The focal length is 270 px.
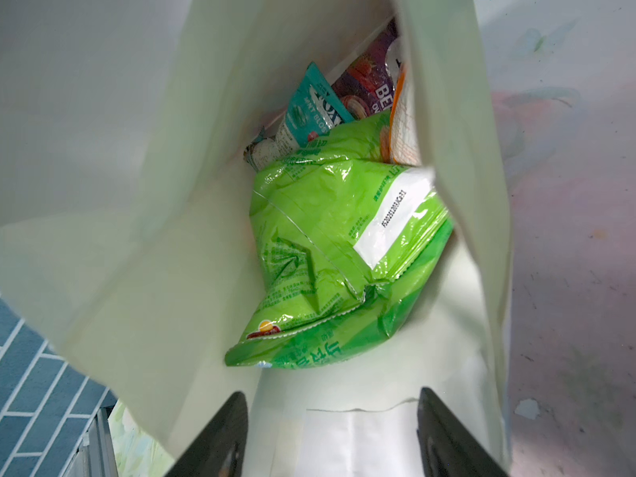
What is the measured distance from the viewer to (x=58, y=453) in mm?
493

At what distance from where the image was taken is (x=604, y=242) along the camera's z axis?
0.503 feet

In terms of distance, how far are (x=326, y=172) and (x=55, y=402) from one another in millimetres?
644

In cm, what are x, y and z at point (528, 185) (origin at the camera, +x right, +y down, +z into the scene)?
(15.7, -3.7, 19.5)

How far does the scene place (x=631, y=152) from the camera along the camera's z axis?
16.5cm

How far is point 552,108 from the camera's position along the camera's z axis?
21.0cm

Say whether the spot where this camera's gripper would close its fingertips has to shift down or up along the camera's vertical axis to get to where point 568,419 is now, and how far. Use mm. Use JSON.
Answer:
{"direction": "down", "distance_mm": 34}

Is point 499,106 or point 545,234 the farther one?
point 499,106

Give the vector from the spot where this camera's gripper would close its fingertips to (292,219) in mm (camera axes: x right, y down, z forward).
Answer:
(-20, -66, 96)

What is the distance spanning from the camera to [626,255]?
145mm

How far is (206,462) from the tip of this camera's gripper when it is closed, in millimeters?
41

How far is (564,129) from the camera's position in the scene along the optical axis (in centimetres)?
19.7

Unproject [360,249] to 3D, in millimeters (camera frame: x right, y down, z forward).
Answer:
(28, 7, 170)

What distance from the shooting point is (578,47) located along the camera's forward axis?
0.22 meters

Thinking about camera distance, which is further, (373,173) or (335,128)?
(335,128)

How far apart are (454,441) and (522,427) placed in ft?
0.39

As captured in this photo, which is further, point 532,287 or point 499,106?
point 499,106

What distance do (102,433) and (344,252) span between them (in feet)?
1.94

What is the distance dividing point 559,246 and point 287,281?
0.18m

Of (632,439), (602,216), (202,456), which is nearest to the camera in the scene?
(202,456)

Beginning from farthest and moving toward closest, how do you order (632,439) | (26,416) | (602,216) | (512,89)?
(26,416) → (512,89) → (602,216) → (632,439)

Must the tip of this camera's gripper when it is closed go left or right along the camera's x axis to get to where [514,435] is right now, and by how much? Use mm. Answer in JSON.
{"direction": "right", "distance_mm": 107}

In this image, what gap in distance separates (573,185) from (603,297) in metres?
0.07

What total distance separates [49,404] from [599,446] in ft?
2.40

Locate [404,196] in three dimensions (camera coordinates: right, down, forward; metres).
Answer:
(0.052, -0.023, 0.157)

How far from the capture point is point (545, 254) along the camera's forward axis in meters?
0.17

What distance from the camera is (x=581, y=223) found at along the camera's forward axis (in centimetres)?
16.5
